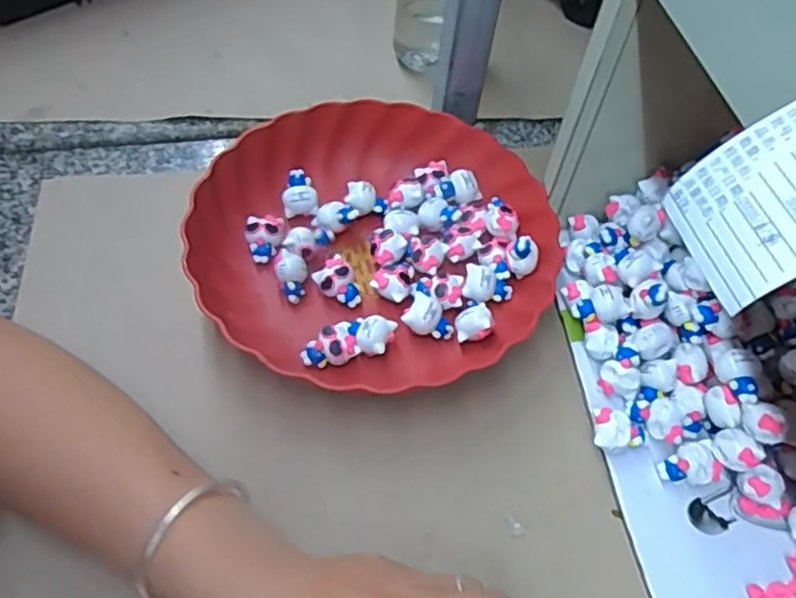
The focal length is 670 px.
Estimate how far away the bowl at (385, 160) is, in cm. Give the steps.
Edge pixels: (183, 249), (562, 249)
True size ≈ 26.5 cm
Apparent size = 562 - 183 = 379 px
Depth = focal length · true size / apparent size = 670 · 26.5 / 379 = 46.8 cm
